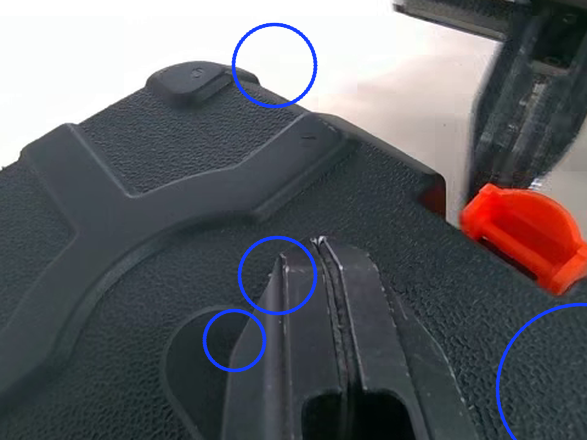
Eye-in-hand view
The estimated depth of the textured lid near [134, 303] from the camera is 10.0 cm.
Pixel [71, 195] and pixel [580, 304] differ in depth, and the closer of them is pixel [580, 304].
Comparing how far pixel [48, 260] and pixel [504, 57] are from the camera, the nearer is pixel [48, 260].
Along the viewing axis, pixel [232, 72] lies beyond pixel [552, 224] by 4.1 cm.
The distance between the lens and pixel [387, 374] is 6.0 cm.
